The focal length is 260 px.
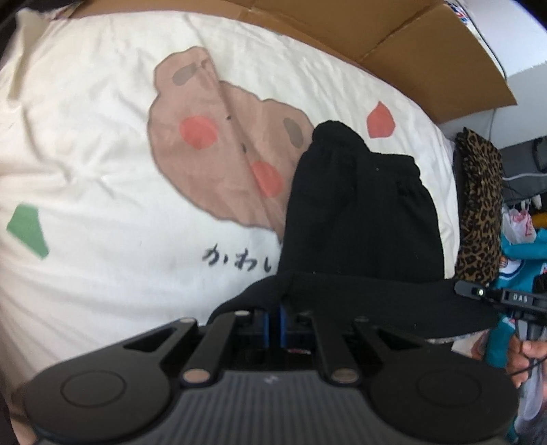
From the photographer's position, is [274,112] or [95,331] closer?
[95,331]

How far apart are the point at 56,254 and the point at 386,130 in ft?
1.317

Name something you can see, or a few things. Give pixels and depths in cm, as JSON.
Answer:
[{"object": "black garment", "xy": [362, 219], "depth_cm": 23.1}, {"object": "cream sheet", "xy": [103, 144], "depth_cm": 16.3}]

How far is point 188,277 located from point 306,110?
0.694 feet

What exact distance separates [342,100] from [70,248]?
33.2cm

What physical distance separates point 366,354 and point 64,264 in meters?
0.197

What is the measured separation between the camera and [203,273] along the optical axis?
0.191 m

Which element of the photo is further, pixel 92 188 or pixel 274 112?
pixel 274 112

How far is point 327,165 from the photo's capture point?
22.2 cm

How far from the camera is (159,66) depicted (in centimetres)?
18.5

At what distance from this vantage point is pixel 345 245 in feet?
0.735

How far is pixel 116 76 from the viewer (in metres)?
0.168

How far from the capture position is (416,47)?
0.253 meters

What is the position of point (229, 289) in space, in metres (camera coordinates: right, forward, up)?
(-0.031, 0.199, -0.038)

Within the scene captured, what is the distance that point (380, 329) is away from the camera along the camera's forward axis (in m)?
0.086

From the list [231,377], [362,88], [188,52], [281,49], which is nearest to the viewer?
[231,377]

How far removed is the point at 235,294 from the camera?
7.87 inches

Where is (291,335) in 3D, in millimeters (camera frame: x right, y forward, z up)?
(8, 93, -36)
